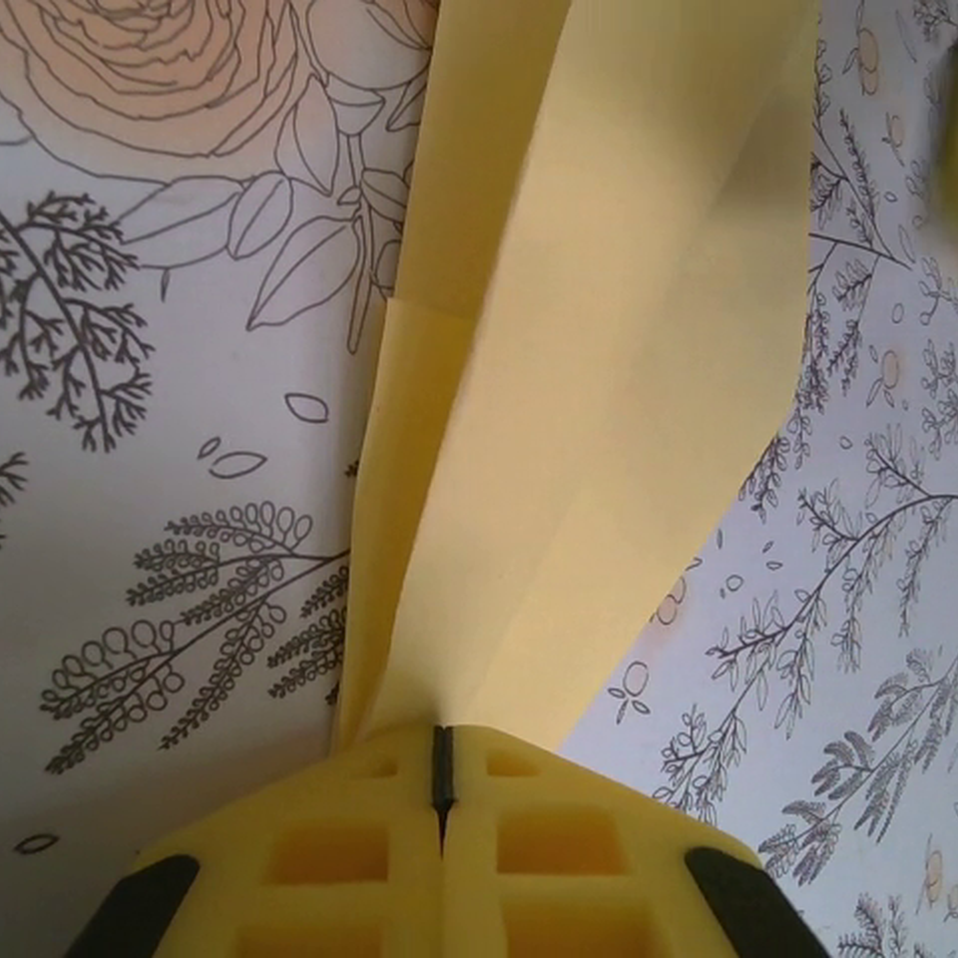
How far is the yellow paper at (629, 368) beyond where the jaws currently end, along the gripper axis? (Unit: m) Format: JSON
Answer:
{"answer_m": 0.038}
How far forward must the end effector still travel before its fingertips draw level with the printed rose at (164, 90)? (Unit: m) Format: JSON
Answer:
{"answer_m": 0.015}
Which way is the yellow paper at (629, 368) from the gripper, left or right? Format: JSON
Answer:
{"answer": "right"}
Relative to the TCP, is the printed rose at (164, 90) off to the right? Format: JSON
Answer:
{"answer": false}
